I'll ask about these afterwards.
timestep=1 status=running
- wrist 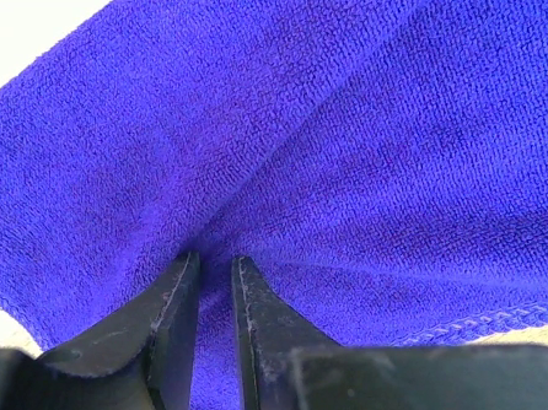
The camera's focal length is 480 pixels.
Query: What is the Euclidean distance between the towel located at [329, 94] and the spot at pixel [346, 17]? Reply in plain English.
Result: They're about 19 mm apart.
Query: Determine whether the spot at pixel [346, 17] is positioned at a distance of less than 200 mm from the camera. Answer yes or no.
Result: Yes
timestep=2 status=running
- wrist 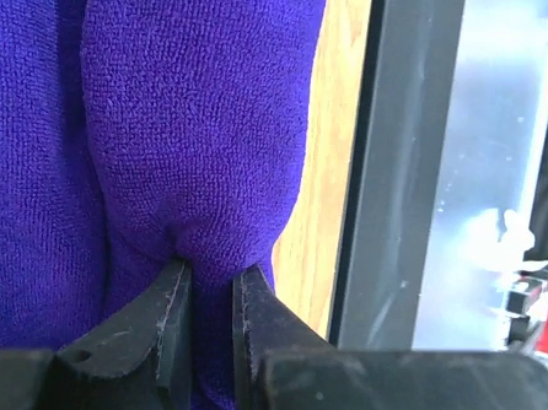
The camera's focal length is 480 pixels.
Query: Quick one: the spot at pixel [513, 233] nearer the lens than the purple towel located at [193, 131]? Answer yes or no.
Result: No
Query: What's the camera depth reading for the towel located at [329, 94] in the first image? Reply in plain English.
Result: The towel located at [329, 94] in the first image sits about 125 mm away.
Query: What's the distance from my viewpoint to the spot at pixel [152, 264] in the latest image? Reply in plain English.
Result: Maybe 131 mm.
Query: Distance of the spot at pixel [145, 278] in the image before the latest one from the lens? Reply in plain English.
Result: I'd say 150 mm.
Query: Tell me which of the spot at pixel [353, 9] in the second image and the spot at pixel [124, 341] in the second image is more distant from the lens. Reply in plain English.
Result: Farther: the spot at pixel [353, 9] in the second image
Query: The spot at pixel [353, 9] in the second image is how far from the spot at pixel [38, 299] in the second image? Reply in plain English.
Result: That's roughly 207 mm.
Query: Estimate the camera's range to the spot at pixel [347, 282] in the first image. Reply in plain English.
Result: It's roughly 147 mm from the lens.
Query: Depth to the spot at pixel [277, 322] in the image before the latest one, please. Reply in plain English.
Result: The spot at pixel [277, 322] in the image before the latest one sits about 91 mm away.
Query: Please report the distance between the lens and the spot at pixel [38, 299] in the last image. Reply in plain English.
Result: Somewhere near 126 mm.
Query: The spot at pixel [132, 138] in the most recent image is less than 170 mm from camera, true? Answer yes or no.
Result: Yes
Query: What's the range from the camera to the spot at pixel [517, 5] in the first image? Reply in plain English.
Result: 117 mm or so.
